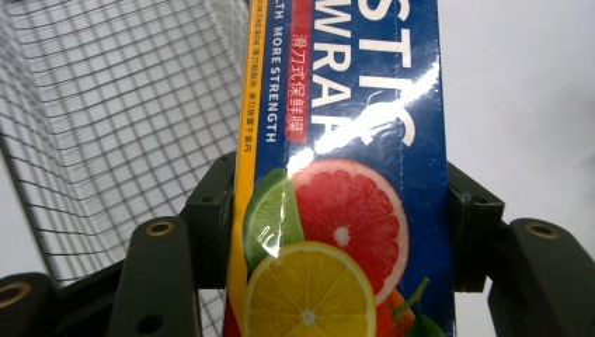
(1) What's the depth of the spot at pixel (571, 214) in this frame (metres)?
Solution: Around 0.276 m.
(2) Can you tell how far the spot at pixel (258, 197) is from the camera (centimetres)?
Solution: Roughly 7.6 cm from the viewpoint.
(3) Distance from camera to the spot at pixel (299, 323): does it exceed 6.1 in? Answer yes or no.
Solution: no
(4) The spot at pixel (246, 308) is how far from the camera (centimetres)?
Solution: That's 7.1 cm.
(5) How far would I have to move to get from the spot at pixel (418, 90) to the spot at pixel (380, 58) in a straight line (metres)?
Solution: It comes to 0.014 m.
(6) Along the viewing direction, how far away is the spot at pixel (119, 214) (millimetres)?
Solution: I'd say 222 mm.
